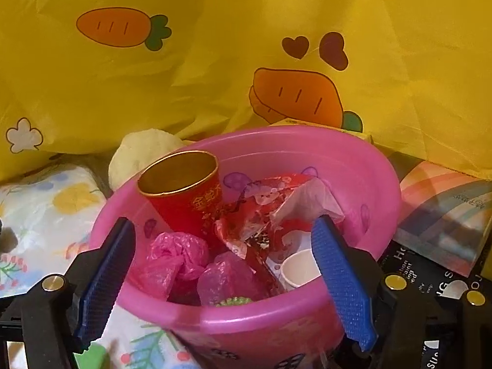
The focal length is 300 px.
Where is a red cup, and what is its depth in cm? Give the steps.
Location: (184, 194)
Opposite edges: (143, 196), (220, 193)
Apparent size = sqrt((220 - 143)^2 + (196 - 193)^2) = 77 px
True size ≈ 6.9 cm
Depth = focal length * true size / apparent size = 300 * 6.9 / 77 = 26.9 cm
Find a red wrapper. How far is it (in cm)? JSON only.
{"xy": [262, 213], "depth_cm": 29.5}
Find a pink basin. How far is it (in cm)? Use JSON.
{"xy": [248, 317], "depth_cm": 12.6}
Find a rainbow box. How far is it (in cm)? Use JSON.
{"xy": [449, 219], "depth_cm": 21.6}
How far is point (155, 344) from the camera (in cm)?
19.7
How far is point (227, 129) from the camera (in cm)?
61.3
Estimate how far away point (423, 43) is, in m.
0.246
